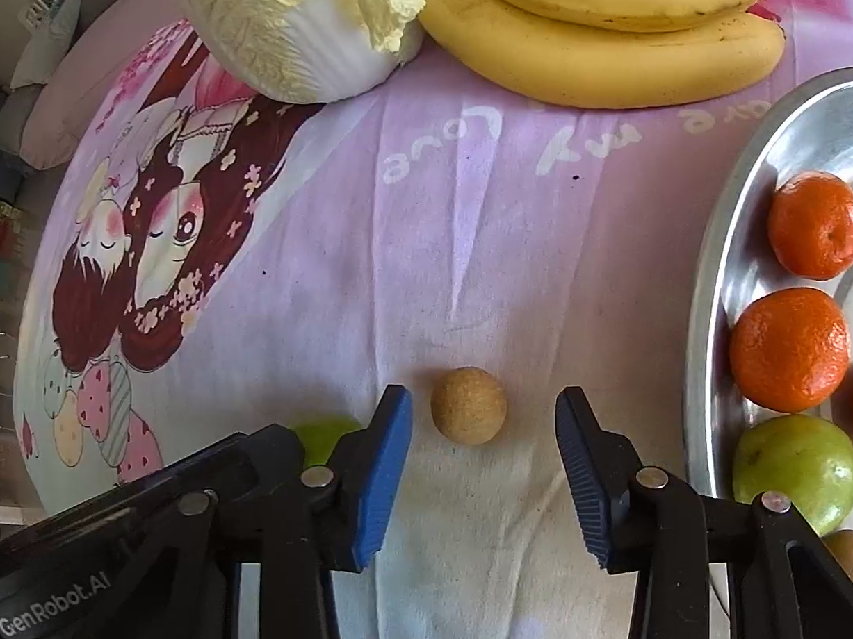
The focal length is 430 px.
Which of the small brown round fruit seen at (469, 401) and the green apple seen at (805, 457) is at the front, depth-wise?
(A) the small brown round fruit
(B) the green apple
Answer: (B)
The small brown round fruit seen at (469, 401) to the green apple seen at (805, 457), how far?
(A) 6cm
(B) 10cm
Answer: (B)
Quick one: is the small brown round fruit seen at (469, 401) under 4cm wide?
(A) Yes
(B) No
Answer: (A)
